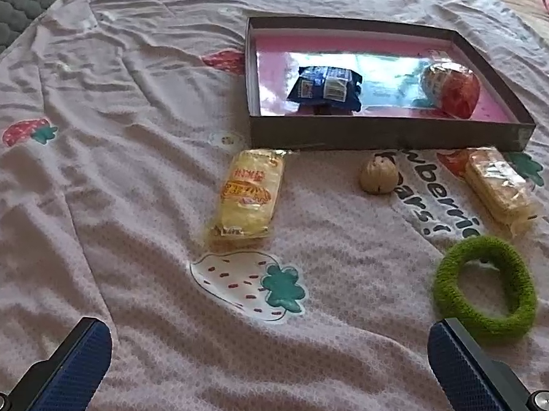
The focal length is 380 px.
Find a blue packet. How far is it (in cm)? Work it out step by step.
Position in the image: (325, 85)
Endpoints: (295, 82), (360, 91)
Apparent size = √((360 - 295)² + (91 - 82)²) = 66 px
Real size ≈ 6.4 cm
Depth = focal length × real size / apparent size = 380 × 6.4 / 66 = 36.8 cm
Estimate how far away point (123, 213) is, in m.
0.266
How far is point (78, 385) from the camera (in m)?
0.085
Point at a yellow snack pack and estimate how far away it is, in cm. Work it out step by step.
Position in the image: (246, 207)
Endpoints: (222, 188), (275, 201)
Apparent size = √((275 - 222)² + (201 - 188)²) = 55 px
Real size ≈ 3.8 cm
Depth = focal length × real size / apparent size = 380 × 3.8 / 55 = 26.3 cm
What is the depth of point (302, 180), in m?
0.310
